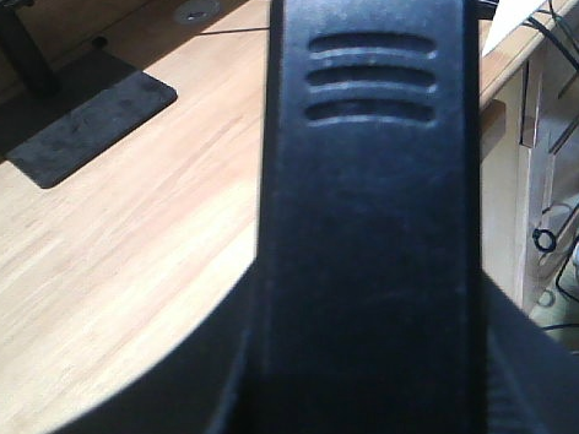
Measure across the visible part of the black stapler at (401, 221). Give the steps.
True span ~ 3.2 cm
Edges: (259, 221), (479, 221)
Span in pixels = 479 - 259 = 220 px
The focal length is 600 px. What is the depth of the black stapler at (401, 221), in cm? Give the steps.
Depth = focal length * true span / span in pixels = 600 * 3.2 / 220 = 8.7 cm
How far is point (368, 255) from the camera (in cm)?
8.5
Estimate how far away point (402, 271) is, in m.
0.084
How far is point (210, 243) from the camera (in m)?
0.521
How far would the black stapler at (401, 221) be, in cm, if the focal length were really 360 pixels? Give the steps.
Depth = focal length * true span / span in pixels = 360 * 3.2 / 220 = 5.2 cm
